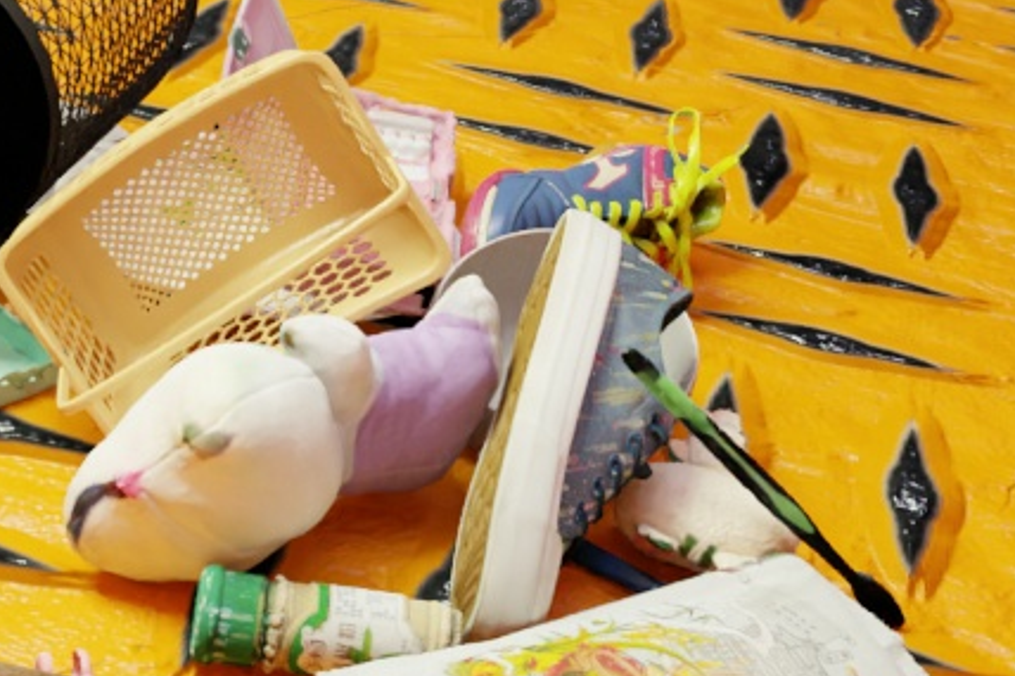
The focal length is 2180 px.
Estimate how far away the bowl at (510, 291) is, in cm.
107.8
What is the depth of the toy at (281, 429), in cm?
96.2
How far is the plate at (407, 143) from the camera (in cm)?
121.1
